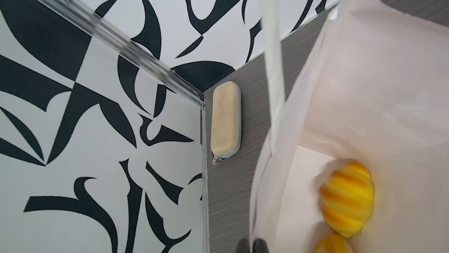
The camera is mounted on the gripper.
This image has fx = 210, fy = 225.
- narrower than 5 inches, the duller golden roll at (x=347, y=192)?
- yes
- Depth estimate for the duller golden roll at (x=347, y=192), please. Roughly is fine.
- 10 inches
